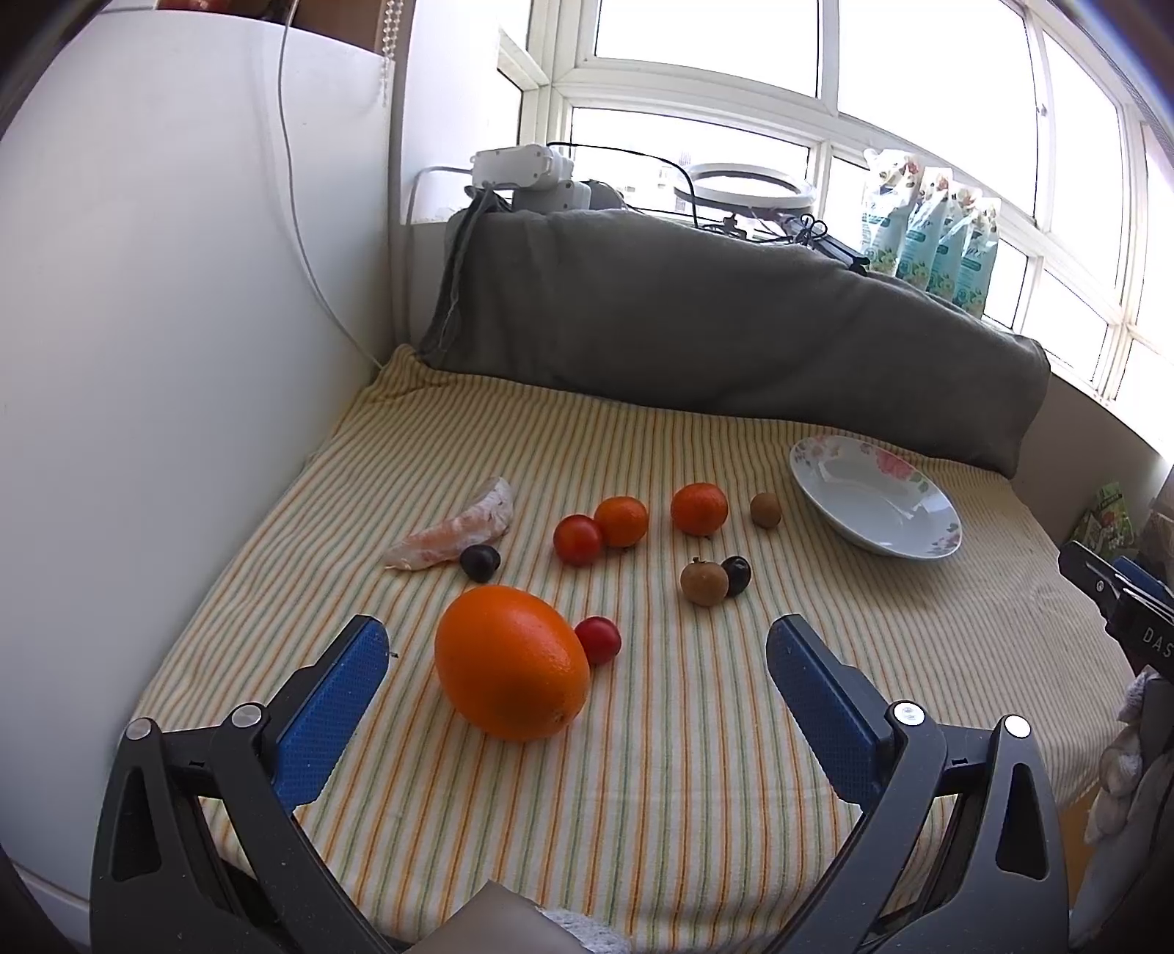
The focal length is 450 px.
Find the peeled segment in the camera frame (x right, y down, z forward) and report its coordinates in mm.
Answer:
-60, 22, 281
